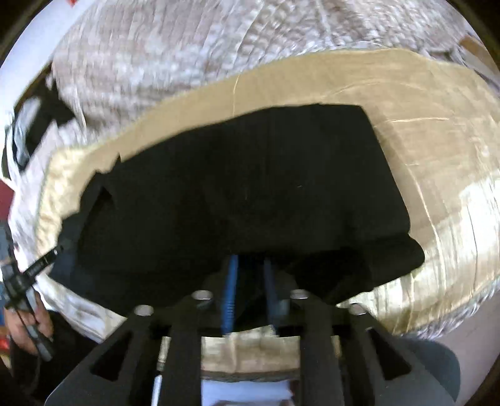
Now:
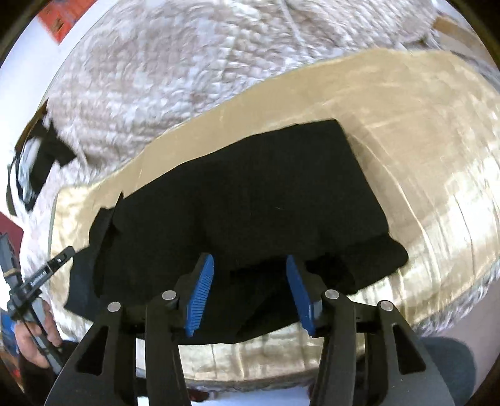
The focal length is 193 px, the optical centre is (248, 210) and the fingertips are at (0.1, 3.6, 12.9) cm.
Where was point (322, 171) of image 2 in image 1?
[346, 156]
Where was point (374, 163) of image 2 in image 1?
[396, 159]
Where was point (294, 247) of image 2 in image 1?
[309, 235]
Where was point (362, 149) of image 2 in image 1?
[385, 142]
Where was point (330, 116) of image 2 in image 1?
[353, 103]
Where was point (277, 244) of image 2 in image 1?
[290, 229]
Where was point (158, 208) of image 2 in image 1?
[157, 174]
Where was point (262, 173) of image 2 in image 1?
[280, 148]
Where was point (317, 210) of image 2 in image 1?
[339, 196]
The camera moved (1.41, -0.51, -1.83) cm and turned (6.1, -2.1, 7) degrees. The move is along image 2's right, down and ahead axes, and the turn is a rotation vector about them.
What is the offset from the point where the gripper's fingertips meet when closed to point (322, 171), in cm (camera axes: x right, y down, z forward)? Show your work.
Same point in image 1: (346, 156)
Lens distortion: too large to triangulate
Depth ≈ 15.4 cm
Right of the camera ≈ 6.3 cm
Down from the camera ≈ -3.3 cm
Offset = (right, down, depth) − fingertips = (6.3, -3.3, 15.4) − (0.1, 3.6, 12.9) = (6.2, -6.9, 2.5) cm
Between the fingers? no
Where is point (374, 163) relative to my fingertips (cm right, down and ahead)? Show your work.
Same point in image 1: (396, 159)
Lens distortion: too large to triangulate
Depth ≈ 16.1 cm
Right of the camera ≈ 12.8 cm
Down from the camera ≈ -4.8 cm
Offset = (right, down, depth) − fingertips = (12.8, -4.8, 16.1) − (0.1, 3.6, 12.9) = (12.7, -8.4, 3.2) cm
Between the fingers? no
